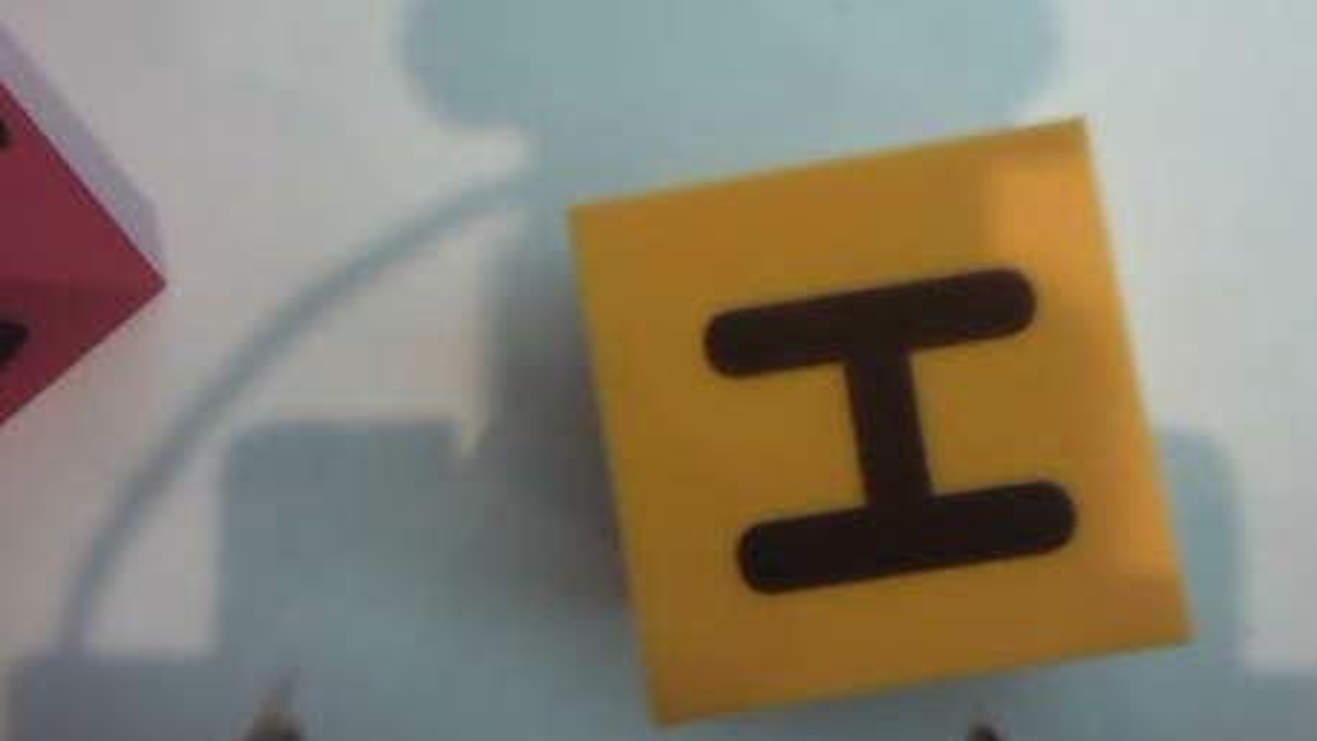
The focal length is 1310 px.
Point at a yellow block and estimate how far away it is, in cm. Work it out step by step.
Pixel: (883, 407)
Opposite edges: (613, 467), (1133, 379)
Size in the image = √((1133 − 613)² + (467 − 379)²) = 527 px
Actual size ≈ 4.9 cm
Distance from the camera = focal length × actual size / size in the image = 1310 × 4.9 / 527 = 12.2 cm
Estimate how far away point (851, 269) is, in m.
0.123
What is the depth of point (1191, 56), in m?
0.172
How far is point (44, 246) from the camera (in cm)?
15.2
